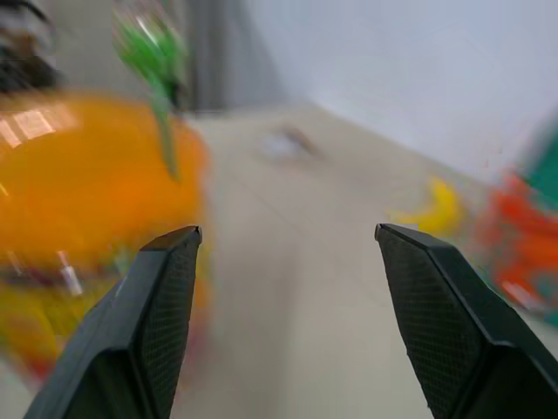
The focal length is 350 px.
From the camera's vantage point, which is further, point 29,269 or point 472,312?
point 29,269

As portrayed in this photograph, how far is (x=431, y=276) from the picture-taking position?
0.232 feet

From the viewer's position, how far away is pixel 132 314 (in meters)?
0.060

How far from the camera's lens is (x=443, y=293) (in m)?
0.066

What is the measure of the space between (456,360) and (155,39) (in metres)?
0.148

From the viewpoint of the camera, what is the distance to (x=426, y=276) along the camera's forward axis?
7.3 cm

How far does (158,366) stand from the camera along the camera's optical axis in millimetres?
65

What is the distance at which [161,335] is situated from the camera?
67 millimetres

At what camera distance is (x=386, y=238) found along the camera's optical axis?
0.101 m

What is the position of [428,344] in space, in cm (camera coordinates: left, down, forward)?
(-3.3, 2.9, 7.2)

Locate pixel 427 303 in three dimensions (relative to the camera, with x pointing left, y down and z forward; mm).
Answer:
(-33, 20, 73)

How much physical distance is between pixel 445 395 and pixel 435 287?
21 mm

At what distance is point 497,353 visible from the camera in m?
0.056

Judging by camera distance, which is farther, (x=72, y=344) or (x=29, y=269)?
(x=29, y=269)

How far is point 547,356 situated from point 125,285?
0.074 meters

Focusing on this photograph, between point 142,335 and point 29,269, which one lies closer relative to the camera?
point 142,335

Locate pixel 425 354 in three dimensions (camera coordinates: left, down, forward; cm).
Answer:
(-3.3, 3.2, 7.4)

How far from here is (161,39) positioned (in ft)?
0.463

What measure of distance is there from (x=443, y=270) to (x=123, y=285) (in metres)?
0.063
